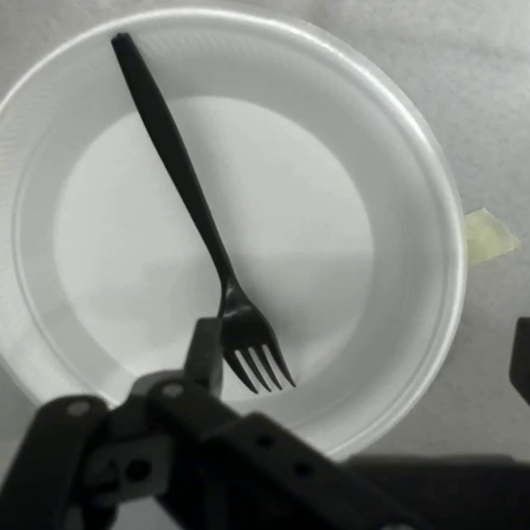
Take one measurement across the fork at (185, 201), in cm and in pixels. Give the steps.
Actual size ~ 17.4 cm
Opposite edges: (112, 38), (269, 390)
Size in pixels = sqrt((269 - 112)**2 + (390 - 38)**2) = 385 px
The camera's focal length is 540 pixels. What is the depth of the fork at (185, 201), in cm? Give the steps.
Distance = focal length * actual size / size in pixels = 540 * 17.4 / 385 = 24.4 cm
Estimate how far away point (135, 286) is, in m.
0.27
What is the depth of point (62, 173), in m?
0.25
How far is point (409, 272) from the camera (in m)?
0.23
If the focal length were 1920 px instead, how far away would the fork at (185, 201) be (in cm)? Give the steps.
Distance = focal length * actual size / size in pixels = 1920 * 17.4 / 385 = 86.8 cm
